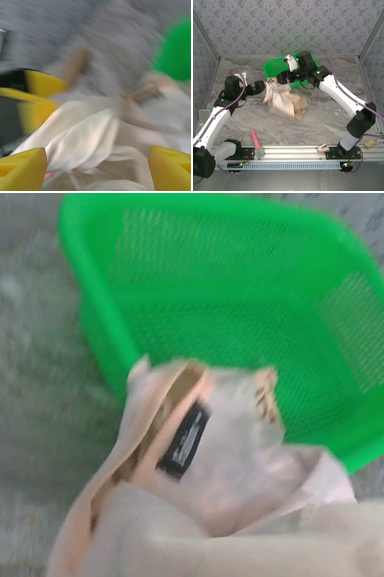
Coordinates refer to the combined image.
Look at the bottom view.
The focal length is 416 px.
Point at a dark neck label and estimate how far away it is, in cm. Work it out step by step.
Position in the image: (185, 436)
Endpoints: (176, 432), (198, 446)
Span in the image = √((198 - 176)² + (446 - 432)²) = 26 px
True span ≈ 1.5 cm
Distance = focal length × true span / span in the image = 416 × 1.5 / 26 = 24.0 cm
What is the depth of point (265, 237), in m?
0.424
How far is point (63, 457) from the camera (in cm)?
29.3
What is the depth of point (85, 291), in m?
0.248
